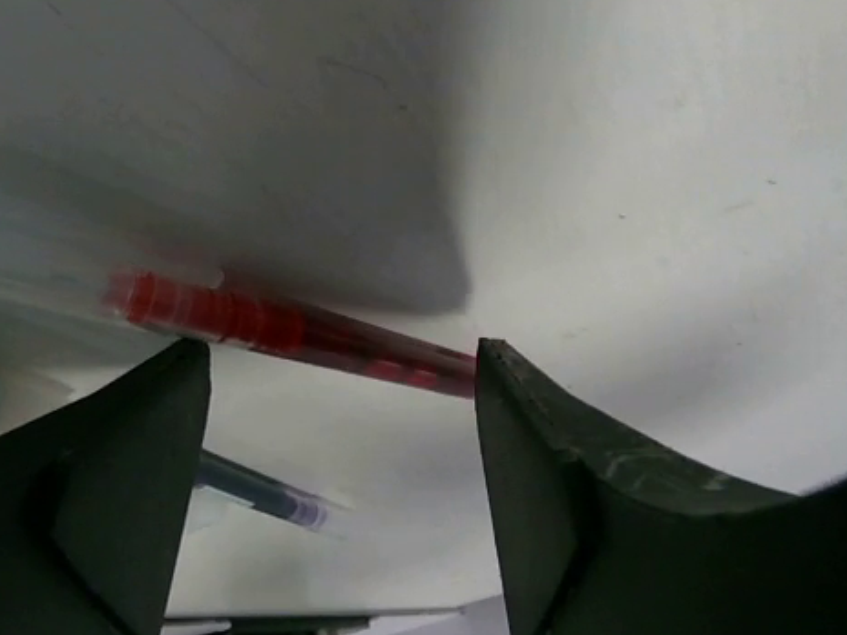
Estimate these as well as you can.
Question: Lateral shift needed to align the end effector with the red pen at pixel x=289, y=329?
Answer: Left: 0.009 metres.

